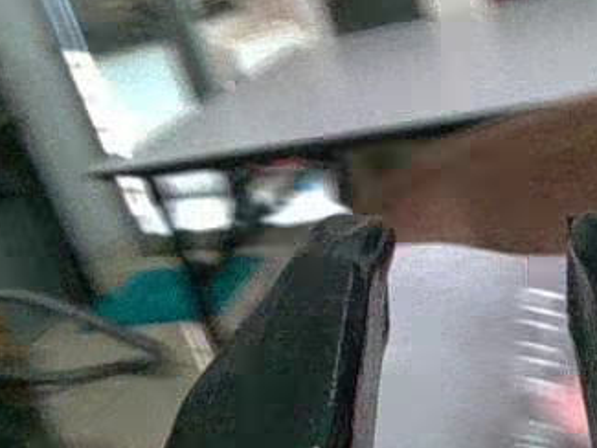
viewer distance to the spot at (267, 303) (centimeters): 8
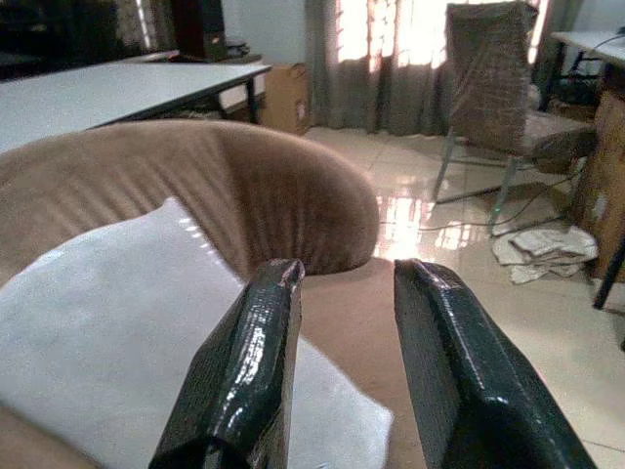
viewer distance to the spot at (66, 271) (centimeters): 34
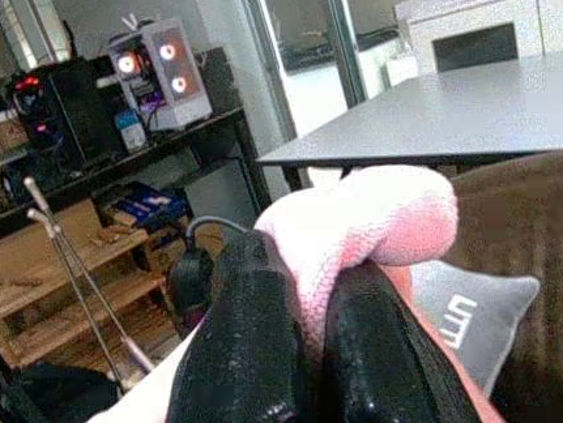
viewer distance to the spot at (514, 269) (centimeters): 68
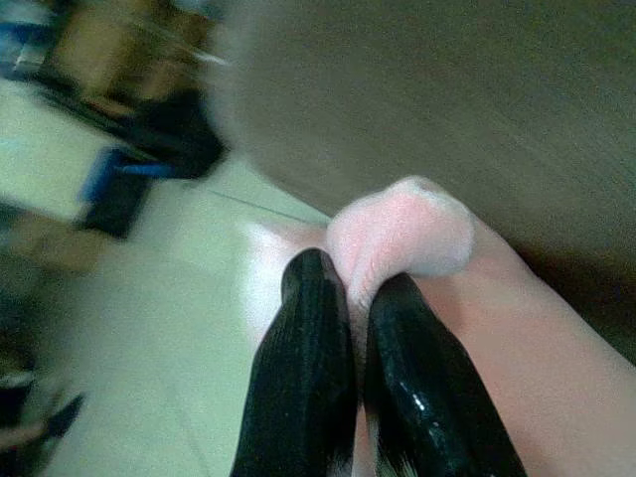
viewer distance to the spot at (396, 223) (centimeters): 8
